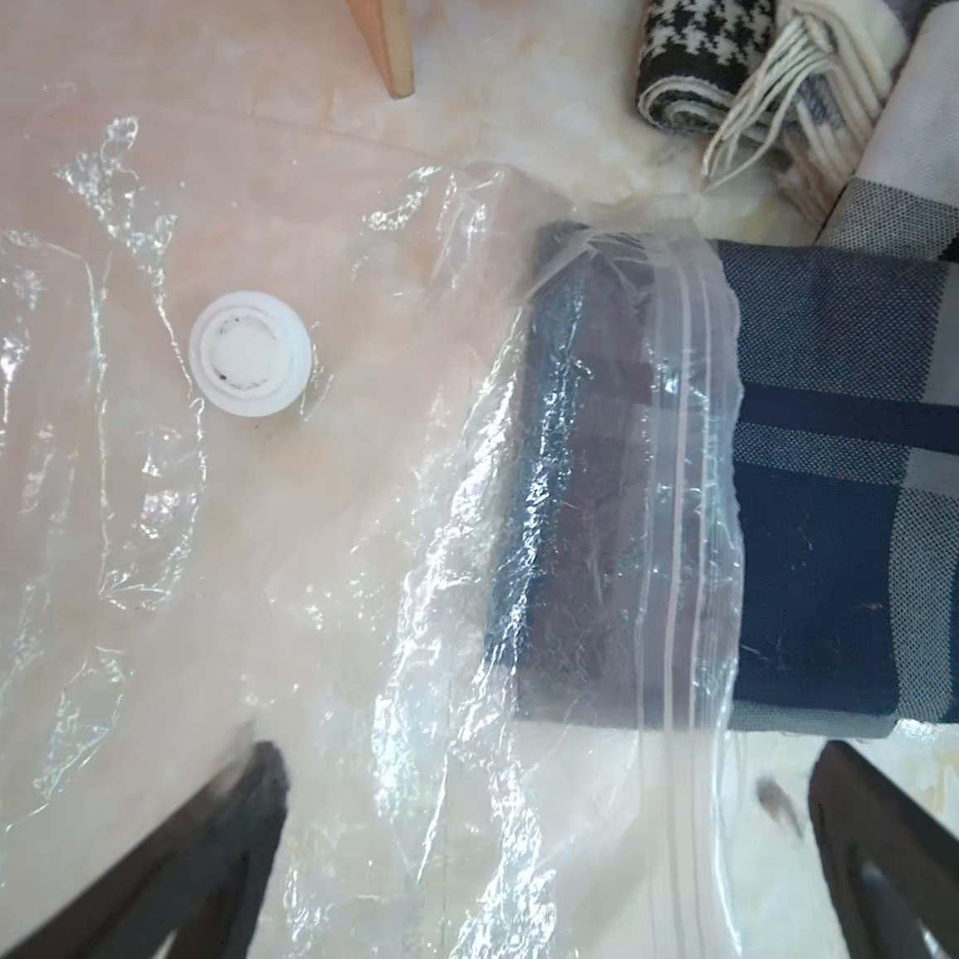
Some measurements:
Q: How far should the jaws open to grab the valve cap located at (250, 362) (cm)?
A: about 5.7 centimeters
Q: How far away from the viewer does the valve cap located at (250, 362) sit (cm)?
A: about 27.0 centimeters
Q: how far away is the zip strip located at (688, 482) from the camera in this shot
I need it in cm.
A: about 19.0 centimeters
